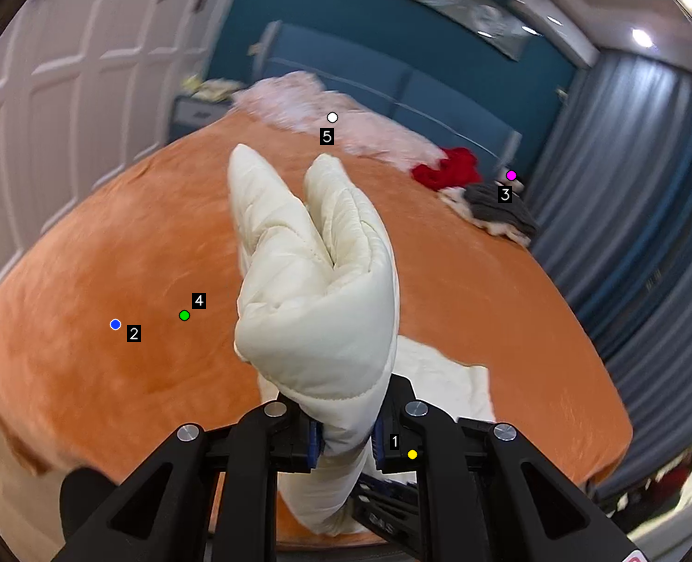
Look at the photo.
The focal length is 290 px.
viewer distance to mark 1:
2.5 inches.
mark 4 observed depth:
14.1 inches.
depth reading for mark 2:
11.5 inches.
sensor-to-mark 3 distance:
78.1 inches.
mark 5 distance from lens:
51.5 inches.
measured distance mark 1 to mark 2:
15.7 inches.
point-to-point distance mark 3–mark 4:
97.1 inches.
